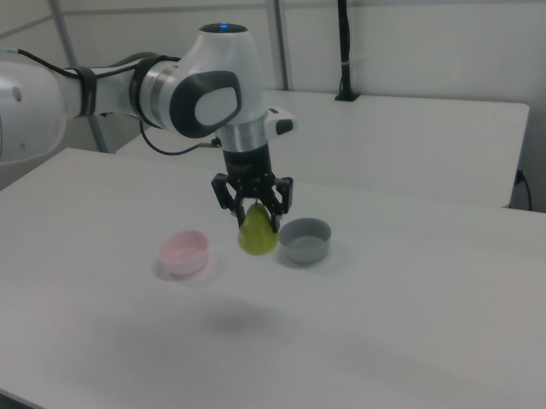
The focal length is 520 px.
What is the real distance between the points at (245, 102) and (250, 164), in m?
0.104
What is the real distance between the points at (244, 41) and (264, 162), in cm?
19.5
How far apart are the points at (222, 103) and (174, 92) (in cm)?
6.6
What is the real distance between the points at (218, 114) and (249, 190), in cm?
19.7
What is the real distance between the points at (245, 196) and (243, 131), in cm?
14.5
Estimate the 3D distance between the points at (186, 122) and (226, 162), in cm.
15.7
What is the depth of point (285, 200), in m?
0.859
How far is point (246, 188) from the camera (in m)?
0.870
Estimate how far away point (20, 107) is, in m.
0.521
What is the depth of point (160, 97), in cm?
68.4
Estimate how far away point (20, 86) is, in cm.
52.4
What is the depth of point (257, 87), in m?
0.751
